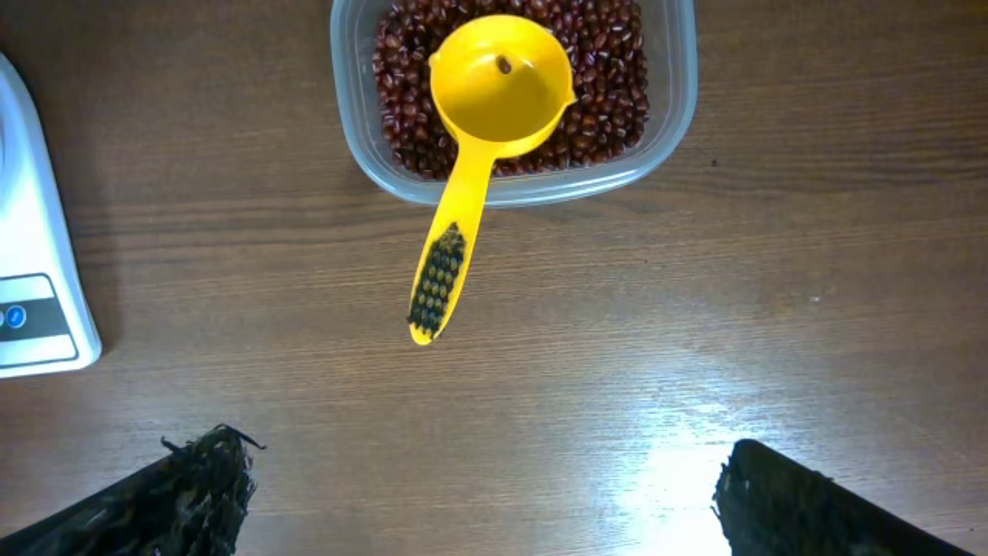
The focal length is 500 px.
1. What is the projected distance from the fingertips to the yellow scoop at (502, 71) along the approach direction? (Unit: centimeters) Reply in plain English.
The gripper's remaining advance to be level with the yellow scoop at (502, 71) is 20.0 cm.
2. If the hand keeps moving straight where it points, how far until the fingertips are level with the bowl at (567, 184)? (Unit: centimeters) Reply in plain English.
Projected onto the approach axis, the distance from the fingertips to the bowl at (567, 184) comes to 15.5 cm.
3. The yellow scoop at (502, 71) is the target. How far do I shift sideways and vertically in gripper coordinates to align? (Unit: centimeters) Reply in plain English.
The alignment correction needed for the yellow scoop at (502, 71) in the gripper's frame is 0.5 cm to the right and 6.1 cm up.
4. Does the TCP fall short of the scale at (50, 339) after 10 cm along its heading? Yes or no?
Yes
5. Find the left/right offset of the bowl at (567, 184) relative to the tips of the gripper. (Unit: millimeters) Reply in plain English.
The lateral move that lines the hand up with the bowl at (567, 184) is 35 mm to the right.
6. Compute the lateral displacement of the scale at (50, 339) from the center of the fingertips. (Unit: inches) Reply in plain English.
Centering the tool tip on the scale at (50, 339) calls for a sideways translation of 10.6 in to the left.
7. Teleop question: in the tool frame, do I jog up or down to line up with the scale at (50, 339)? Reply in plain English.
To aim directly at the scale at (50, 339), the end effector must shift, in its own frame, down.
